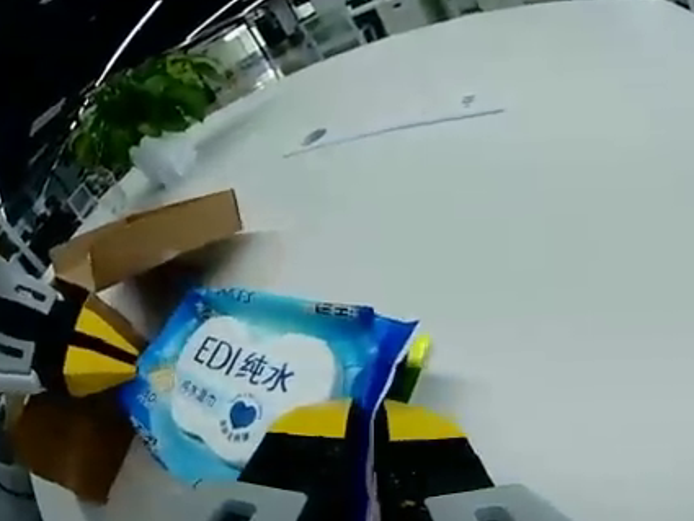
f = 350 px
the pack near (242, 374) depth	15.6cm.
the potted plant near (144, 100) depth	56.4cm.
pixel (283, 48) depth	479.7cm.
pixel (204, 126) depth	111.0cm.
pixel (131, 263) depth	21.9cm.
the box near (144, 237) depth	22.7cm.
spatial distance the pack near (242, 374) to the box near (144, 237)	14.2cm.
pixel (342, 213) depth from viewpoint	28.4cm.
